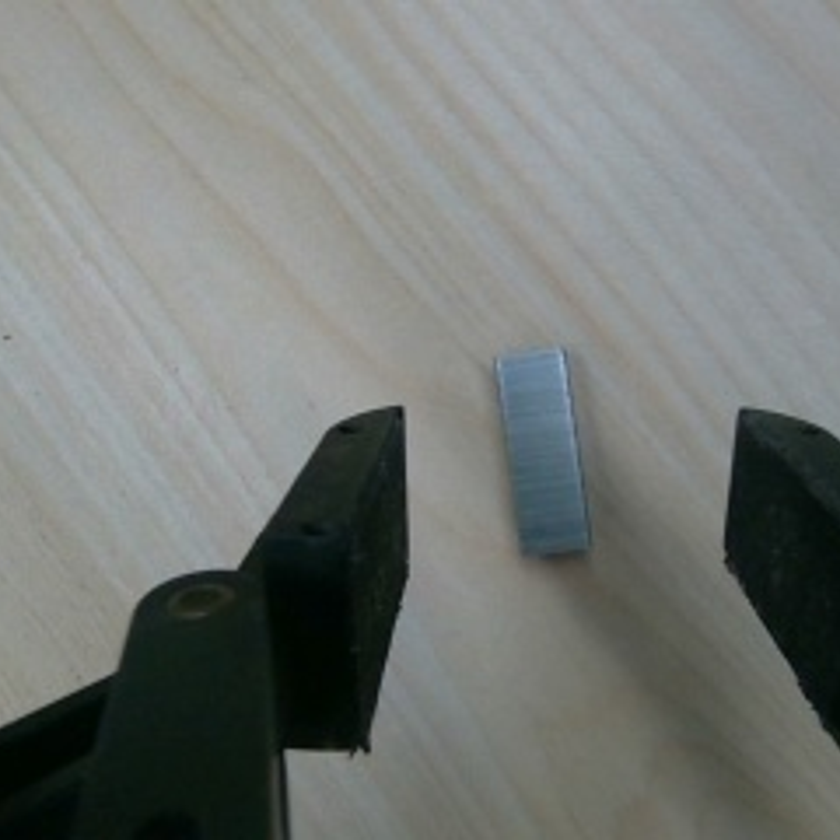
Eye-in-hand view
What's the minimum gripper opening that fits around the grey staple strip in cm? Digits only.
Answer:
1.2
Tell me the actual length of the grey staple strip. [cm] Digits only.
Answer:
3.6
